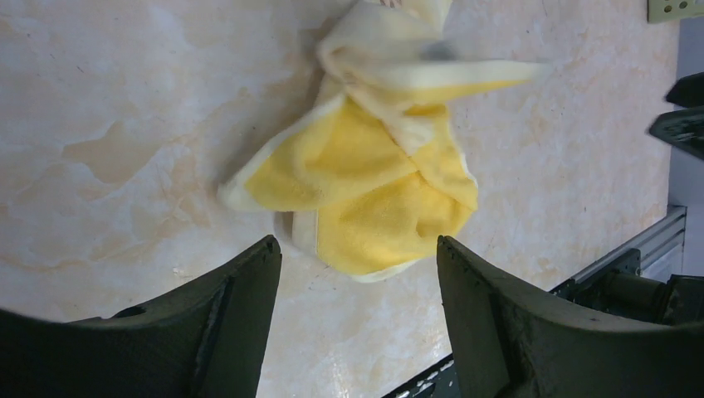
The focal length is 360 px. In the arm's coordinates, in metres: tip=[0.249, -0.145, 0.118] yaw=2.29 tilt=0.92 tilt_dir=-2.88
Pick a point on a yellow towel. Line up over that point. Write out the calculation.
Yellow towel: pixel (363, 167)
Where the gripper would land: (276, 216)
Gap right in the image ≈ 0.055 m
Gap up in the image ≈ 0.033 m
Image right, in the arm's axes = (cos(yaw), sin(yaw)) = (cos(2.29), sin(2.29)) = (-0.659, 0.752)
Image up, in the arm's axes = (-sin(yaw), cos(yaw)) = (-0.752, -0.659)
Move = gap right * image right + gap up * image up = 0.055 * (-0.659, 0.752) + 0.033 * (-0.752, -0.659) = (-0.061, 0.020) m
New position = tip + move = (0.249, -0.145) + (-0.061, 0.020) = (0.188, -0.125) m
Distance to move = sqrt((-0.061)^2 + 0.020^2) = 0.064 m
Already lined up (within 0.02 m)? 0.064 >= 0.02, so no
